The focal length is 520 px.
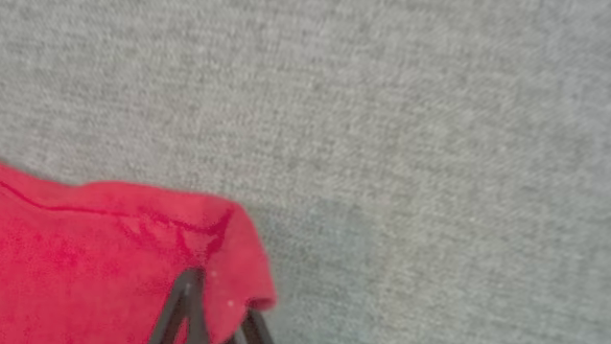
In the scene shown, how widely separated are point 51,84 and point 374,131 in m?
0.071

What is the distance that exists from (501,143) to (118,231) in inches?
3.10

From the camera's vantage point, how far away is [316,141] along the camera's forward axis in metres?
0.111

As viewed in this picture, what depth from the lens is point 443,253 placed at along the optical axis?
109mm

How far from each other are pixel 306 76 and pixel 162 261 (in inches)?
1.92

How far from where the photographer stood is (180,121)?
11.0 centimetres

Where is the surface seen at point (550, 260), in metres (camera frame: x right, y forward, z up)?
(0.046, 0.109, -0.018)

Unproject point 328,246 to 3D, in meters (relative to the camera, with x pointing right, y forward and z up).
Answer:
(0.005, 0.108, -0.015)

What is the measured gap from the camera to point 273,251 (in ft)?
0.351

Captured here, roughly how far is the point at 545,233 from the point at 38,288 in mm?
104

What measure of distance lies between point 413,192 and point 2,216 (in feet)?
0.288

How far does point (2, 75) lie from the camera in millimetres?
111

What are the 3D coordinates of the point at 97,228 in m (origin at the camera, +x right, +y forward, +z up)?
(-0.044, 0.103, -0.012)

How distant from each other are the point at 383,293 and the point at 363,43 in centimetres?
5.1

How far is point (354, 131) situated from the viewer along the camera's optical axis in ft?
0.366

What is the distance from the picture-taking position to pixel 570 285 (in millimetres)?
109

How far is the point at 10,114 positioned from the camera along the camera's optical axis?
0.110 metres

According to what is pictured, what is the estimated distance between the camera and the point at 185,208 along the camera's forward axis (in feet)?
0.341
